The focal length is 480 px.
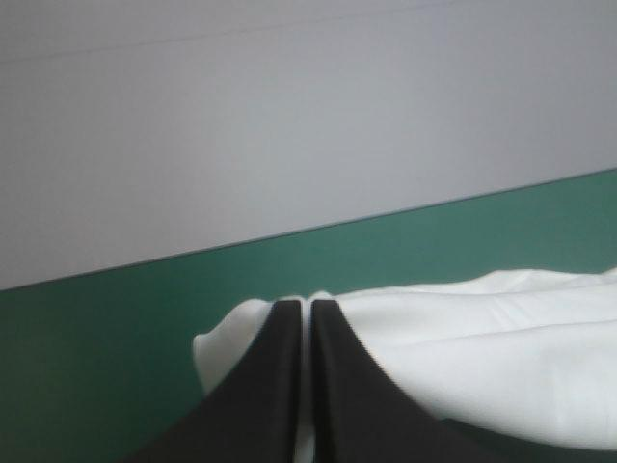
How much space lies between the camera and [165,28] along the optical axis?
745 millimetres

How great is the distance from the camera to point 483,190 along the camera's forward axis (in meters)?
0.56

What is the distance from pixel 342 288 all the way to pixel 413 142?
0.23 m

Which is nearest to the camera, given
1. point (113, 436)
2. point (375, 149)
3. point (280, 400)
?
point (280, 400)

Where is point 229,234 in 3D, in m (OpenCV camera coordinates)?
(-0.081, 0.029, 0.515)

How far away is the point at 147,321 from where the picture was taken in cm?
45.2

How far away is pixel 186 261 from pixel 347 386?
1.430ft

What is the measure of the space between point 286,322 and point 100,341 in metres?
0.40

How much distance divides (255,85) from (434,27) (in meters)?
0.31

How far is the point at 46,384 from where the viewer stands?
414 millimetres

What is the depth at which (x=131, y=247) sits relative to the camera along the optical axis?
0.50 metres

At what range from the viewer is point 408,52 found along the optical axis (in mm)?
722

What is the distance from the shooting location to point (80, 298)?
0.47 metres

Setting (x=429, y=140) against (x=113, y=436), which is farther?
(x=429, y=140)

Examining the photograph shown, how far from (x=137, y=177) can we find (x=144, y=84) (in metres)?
0.17

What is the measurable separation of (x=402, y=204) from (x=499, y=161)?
14.4 cm

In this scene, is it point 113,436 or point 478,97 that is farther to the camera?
point 478,97

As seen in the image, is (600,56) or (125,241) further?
(600,56)

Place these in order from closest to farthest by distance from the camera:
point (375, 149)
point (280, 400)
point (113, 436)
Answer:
1. point (280, 400)
2. point (113, 436)
3. point (375, 149)

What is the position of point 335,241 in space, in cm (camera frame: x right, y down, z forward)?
(3.4, 3.7, 51.3)

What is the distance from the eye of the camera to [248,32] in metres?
0.75

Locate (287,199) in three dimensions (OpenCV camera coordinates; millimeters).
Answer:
(-19, -10, 546)

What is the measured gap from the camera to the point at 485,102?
2.144ft
